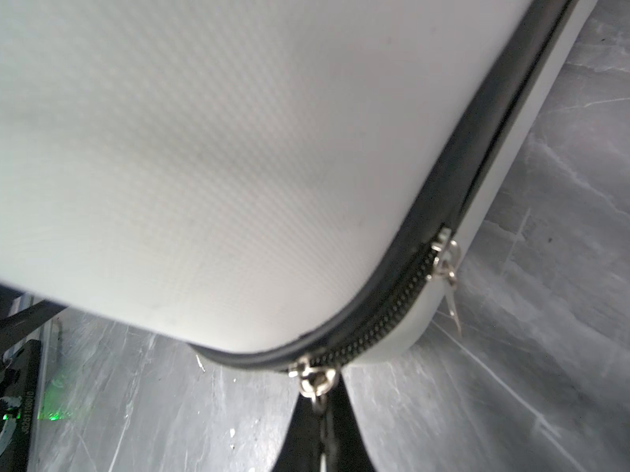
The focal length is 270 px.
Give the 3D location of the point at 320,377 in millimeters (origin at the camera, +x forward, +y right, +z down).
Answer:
(75, 2, 37)

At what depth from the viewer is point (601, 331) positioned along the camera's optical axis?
131 millimetres

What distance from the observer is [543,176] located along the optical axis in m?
0.179

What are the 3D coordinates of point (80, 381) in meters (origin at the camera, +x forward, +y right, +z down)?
(0.283, -0.243, 0.141)

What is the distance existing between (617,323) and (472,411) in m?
0.083

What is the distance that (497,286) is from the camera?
16.1 centimetres

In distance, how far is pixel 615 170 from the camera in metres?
0.162

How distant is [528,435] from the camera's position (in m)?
0.126

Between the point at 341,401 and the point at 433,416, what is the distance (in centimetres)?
10.5

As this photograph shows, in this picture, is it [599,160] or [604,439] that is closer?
[604,439]

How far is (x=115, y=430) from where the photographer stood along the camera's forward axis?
0.232 m

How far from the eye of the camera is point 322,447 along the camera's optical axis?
0.062 meters

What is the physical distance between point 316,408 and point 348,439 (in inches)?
0.43

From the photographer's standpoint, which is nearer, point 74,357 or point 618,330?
point 618,330

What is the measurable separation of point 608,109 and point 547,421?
0.204 meters

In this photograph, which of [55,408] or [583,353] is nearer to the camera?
[583,353]

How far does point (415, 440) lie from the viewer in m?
0.143
